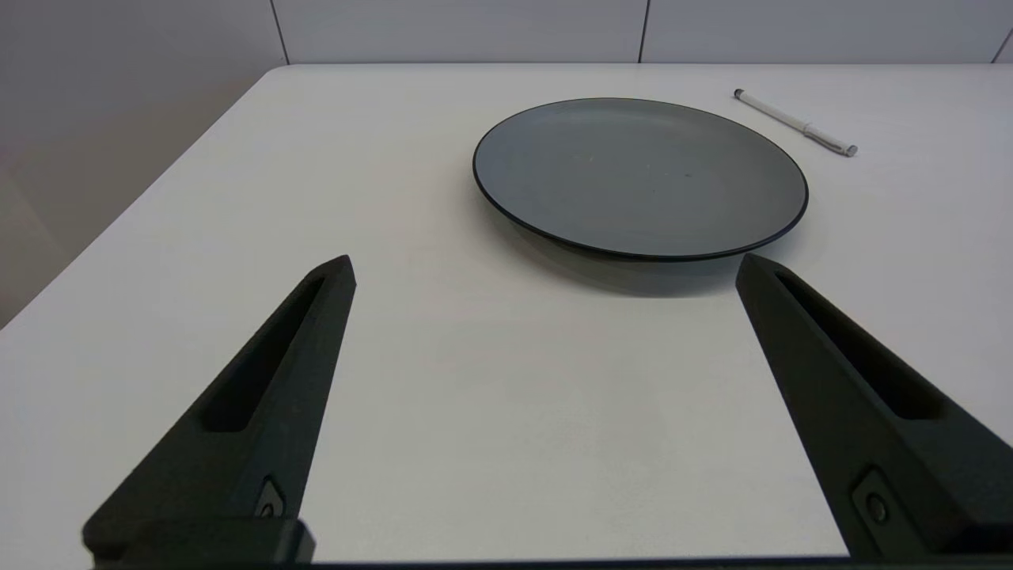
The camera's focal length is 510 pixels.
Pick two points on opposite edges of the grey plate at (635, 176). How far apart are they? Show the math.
Real size: about 22.0 cm
Edge pixels: (474, 156), (806, 200)
Size in pixels = sqrt((806 - 474)^2 + (200 - 156)^2) = 335 px
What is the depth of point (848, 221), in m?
0.344
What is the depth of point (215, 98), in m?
0.613
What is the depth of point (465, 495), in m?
0.202
